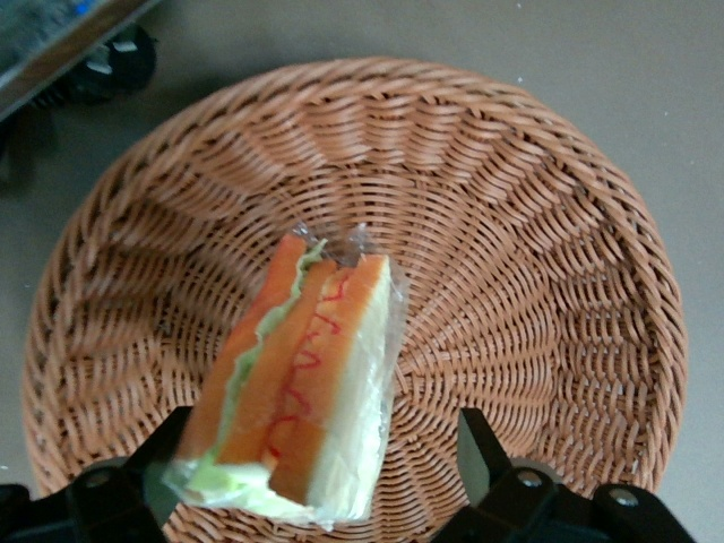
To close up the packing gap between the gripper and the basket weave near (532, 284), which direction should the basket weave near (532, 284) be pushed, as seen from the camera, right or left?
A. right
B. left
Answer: B.
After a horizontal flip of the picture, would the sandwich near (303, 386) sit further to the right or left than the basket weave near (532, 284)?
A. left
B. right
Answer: B.
